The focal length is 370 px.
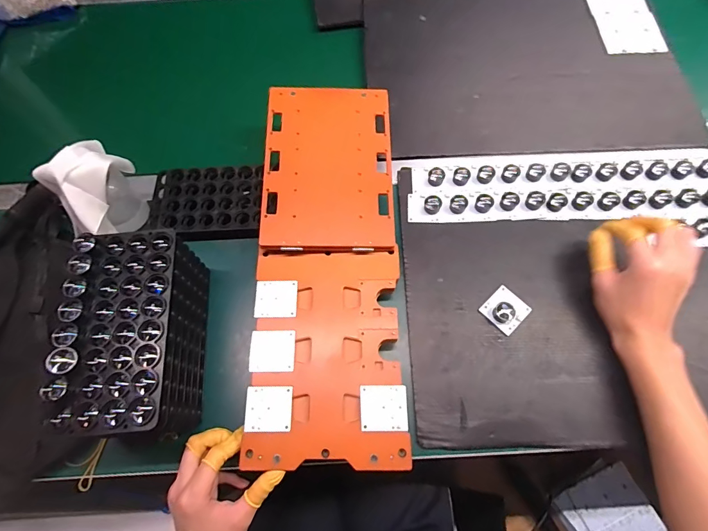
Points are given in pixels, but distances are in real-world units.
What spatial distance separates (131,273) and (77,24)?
2.127 ft

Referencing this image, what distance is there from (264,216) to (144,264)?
0.137m

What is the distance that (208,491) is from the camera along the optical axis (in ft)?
1.140

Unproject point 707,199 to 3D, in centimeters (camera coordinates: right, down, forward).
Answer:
(45.5, -8.5, 49.8)

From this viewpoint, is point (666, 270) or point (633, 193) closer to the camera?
point (666, 270)

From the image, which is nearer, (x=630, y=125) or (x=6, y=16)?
(x=630, y=125)

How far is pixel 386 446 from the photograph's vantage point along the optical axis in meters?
0.368

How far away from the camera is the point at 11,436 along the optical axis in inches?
15.08

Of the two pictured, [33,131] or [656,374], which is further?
[33,131]

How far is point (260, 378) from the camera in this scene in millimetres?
393

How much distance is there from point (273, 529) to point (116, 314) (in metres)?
0.364

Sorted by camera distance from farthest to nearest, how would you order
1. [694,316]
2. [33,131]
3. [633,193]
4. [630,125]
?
1. [33,131]
2. [630,125]
3. [633,193]
4. [694,316]

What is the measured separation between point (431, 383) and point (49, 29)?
0.913 m

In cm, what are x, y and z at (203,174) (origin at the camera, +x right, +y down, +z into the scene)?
(-20.6, -12.4, 50.9)

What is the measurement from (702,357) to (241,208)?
1.890ft

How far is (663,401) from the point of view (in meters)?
0.373

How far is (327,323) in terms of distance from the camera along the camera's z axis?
41.9 centimetres

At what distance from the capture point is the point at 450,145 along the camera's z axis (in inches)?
21.60

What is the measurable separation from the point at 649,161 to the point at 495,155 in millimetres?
201

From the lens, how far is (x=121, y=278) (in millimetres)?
363

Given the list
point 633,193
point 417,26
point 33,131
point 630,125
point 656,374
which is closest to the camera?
point 656,374

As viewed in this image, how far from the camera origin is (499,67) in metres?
0.598

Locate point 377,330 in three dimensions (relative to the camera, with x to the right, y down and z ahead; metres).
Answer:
(0.025, 0.072, 0.417)
